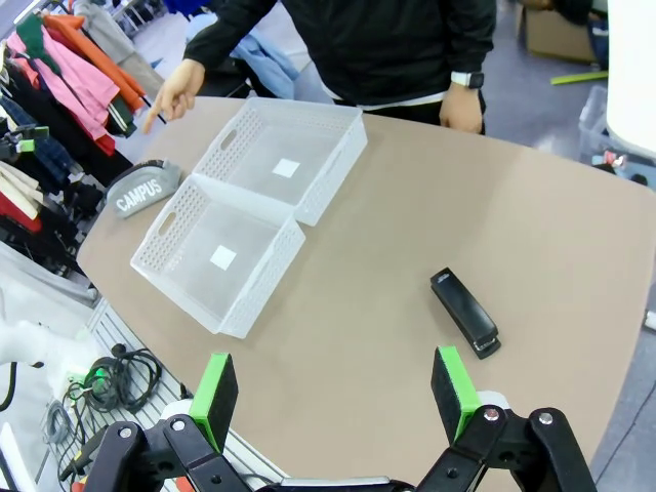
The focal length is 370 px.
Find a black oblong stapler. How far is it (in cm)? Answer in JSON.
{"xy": [467, 313], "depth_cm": 40.2}
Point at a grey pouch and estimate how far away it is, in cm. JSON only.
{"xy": [151, 181], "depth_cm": 78.8}
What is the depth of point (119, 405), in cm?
75.7
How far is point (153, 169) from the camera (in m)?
0.762
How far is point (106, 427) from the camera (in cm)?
70.8
